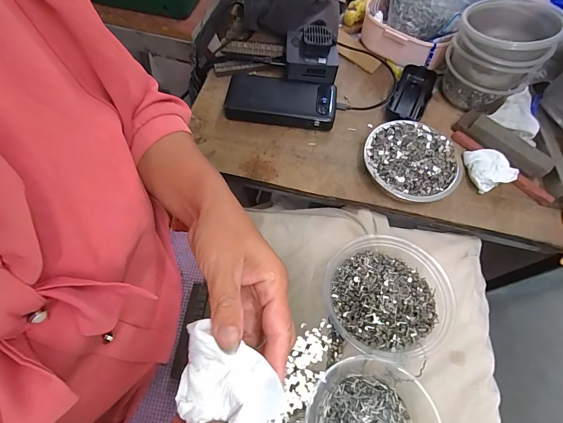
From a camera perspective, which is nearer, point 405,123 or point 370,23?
point 405,123

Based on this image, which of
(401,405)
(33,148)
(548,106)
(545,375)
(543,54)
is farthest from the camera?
(545,375)

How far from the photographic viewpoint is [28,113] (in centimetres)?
18.4

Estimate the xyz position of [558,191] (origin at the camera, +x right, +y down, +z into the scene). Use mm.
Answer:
(360, -26, 416)

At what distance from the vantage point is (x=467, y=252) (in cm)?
42.6

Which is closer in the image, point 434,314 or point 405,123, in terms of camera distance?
point 434,314

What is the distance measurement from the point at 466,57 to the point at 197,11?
48.9cm

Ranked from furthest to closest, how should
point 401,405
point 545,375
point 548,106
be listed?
point 545,375, point 548,106, point 401,405

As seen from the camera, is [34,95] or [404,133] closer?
[34,95]

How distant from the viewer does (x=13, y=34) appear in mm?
183

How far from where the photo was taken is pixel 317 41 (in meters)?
0.463

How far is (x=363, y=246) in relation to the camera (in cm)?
37.1

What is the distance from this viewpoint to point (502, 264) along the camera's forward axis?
70.9 centimetres

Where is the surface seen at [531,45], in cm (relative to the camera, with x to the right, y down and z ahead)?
(28.7, -19.0, 36.8)

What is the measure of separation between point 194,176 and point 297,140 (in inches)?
8.64

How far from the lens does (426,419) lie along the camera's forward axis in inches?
13.17

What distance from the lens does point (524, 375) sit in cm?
54.0

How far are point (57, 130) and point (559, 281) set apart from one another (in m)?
0.633

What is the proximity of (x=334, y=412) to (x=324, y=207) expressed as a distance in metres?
0.254

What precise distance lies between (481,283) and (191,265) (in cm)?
37.4

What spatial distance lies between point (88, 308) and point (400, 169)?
1.167 ft

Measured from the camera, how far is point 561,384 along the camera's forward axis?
0.488 m

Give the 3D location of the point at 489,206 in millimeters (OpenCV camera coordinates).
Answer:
(270, -6, 416)
